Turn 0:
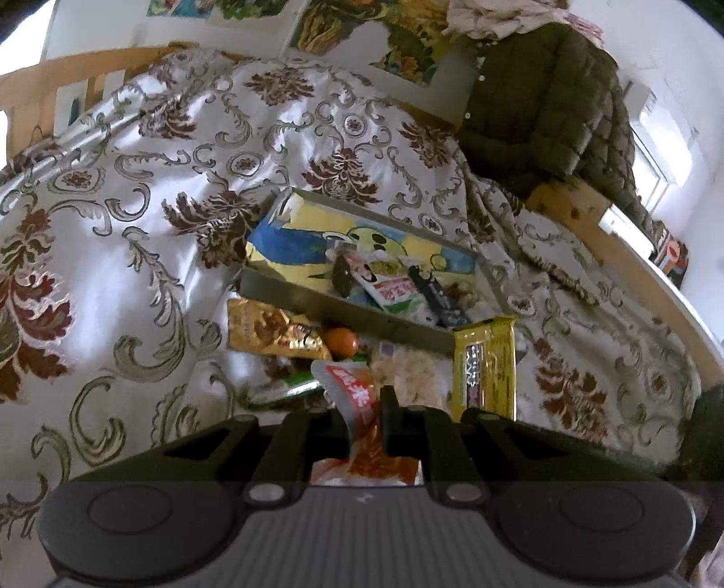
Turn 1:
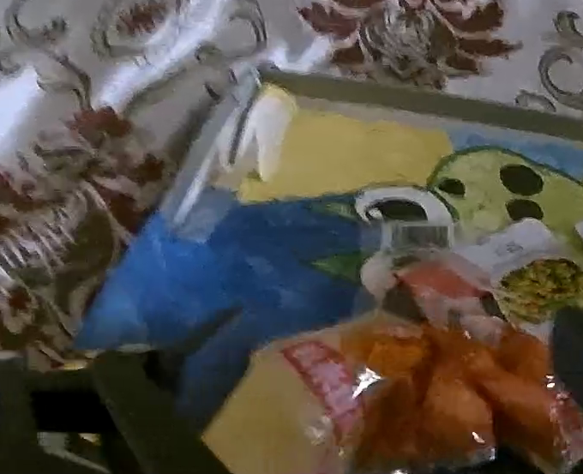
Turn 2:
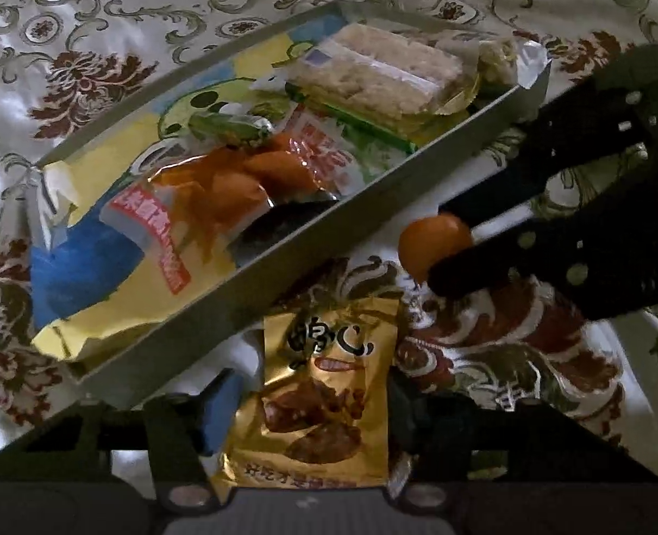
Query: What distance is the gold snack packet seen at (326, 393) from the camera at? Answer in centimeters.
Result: 14.8 cm
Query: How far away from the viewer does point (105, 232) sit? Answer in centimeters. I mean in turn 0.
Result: 22.9 cm
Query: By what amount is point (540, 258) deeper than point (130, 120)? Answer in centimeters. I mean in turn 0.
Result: 25.2 cm
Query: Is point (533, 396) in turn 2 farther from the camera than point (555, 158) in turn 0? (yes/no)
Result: No
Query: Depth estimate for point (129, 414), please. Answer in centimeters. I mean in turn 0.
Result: 16.9 cm
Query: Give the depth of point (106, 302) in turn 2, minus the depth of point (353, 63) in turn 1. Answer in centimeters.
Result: -24.5 cm
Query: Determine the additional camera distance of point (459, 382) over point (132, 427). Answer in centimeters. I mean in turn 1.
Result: 12.2 cm
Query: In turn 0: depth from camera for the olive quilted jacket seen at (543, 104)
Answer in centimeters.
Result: 71.2 cm
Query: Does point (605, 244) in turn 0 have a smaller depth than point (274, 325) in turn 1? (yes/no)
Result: No
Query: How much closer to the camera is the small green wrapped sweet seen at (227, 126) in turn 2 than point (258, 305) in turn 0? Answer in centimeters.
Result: 10.0 cm
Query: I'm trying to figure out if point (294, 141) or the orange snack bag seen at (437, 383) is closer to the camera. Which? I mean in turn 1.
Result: The orange snack bag seen at (437, 383)
